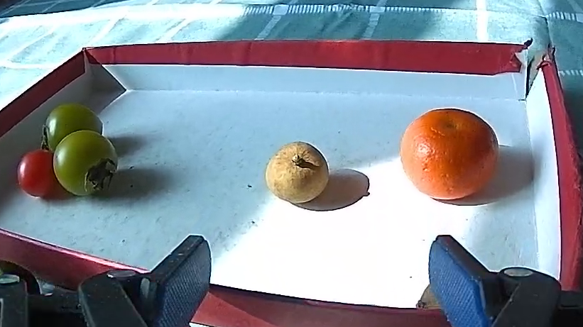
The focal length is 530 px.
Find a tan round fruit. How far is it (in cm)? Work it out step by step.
Location: (296, 170)
Edge pixels: (276, 195), (319, 151)
Size in pixels = √((319 − 276)² + (195 − 151)²) = 62 px
Real size ≈ 2.8 cm
Distance from the camera = focal length × real size ÷ size in pixels = 530 × 2.8 ÷ 62 = 23.9 cm
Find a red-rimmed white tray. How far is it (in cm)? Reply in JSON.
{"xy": [335, 272], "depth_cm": 20.9}
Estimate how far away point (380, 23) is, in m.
0.436
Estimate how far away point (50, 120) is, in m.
0.285
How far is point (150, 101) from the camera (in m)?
0.354
